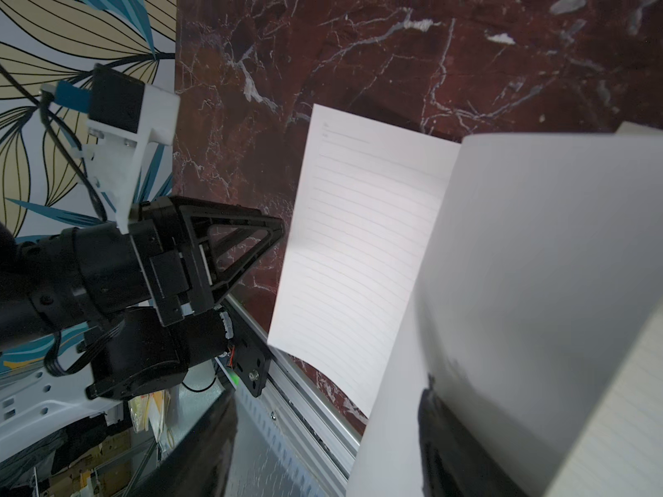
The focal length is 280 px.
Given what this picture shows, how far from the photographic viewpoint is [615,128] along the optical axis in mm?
130

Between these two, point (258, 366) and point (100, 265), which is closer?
point (100, 265)

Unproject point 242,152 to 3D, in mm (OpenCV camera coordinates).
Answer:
(-109, -109, 336)

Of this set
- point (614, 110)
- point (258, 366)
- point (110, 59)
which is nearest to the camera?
point (614, 110)

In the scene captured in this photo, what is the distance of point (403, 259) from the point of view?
0.208 metres

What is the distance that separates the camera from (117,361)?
281mm

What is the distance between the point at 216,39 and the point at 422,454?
0.432m

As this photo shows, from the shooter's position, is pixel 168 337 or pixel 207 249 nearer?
pixel 207 249

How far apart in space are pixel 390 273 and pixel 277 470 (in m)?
0.300

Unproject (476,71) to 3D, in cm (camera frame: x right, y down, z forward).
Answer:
(8.5, -9.7, 16.3)

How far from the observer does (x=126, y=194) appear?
0.172m

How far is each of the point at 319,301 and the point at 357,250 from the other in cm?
6.8

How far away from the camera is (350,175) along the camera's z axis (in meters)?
0.231

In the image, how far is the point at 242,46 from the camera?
30.9cm

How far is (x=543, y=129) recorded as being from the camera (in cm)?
14.7

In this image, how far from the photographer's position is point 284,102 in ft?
0.902

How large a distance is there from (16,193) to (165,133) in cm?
43.6

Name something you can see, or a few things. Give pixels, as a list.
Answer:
- lifted page [538, 258]
